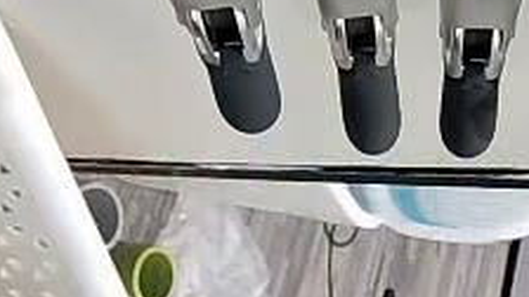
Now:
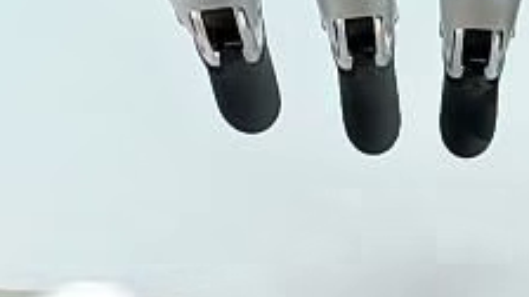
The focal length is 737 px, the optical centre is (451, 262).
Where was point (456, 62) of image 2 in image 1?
on the gripper
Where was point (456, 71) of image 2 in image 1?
on the gripper
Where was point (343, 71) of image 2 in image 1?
on the gripper
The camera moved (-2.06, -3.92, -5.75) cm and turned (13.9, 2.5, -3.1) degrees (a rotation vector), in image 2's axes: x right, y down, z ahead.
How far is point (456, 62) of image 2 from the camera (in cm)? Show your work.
Same point in image 1: it moves with the camera, so can't triangulate
Depth by eye ≈ 14.5 cm
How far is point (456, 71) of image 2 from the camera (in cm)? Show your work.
Same point in image 1: it moves with the camera, so can't triangulate
Depth by eye ≈ 14.9 cm
